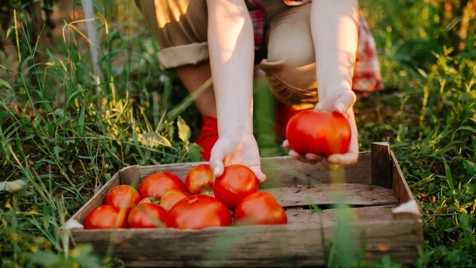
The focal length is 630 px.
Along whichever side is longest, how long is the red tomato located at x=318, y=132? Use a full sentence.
Measured end to end, the red tomato located at x=318, y=132 is approximately 9.4cm.
